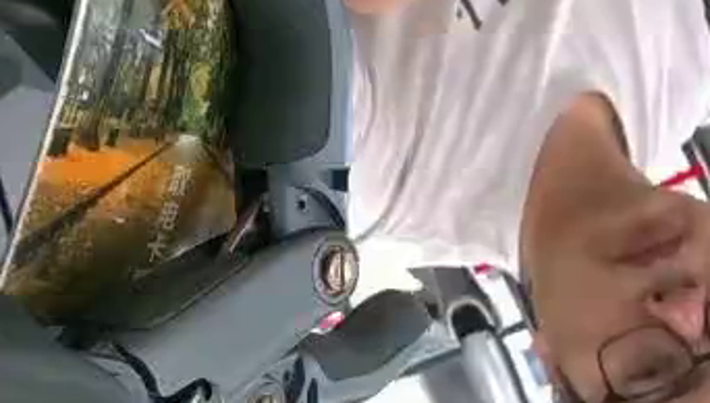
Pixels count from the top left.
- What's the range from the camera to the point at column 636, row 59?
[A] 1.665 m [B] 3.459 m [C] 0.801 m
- C
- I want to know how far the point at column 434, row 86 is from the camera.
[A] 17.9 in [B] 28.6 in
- B
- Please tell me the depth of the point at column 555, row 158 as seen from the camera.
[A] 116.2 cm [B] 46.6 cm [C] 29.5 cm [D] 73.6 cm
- D
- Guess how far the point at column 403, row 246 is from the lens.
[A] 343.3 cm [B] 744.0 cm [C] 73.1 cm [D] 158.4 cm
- C
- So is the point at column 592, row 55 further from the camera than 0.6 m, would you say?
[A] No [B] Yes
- B
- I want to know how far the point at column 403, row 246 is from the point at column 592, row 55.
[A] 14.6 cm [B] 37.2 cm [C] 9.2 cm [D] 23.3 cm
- D
